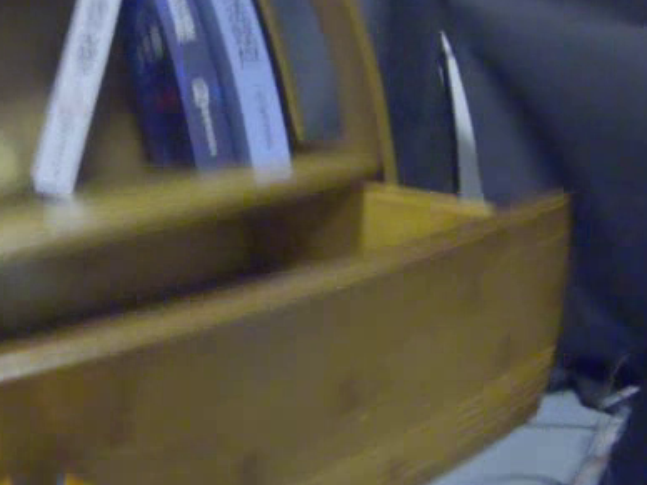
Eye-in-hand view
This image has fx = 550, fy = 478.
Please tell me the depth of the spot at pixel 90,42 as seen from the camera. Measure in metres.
0.42 m from the camera.
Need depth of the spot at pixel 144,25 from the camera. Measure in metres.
About 0.44 m.
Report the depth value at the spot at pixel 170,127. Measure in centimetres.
Somewhere near 46 cm.
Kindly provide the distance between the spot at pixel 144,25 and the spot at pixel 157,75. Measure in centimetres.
Around 5 cm.
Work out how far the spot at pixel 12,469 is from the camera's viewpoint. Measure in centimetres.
Looks like 11 cm.
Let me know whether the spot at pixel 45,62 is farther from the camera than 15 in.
Yep.
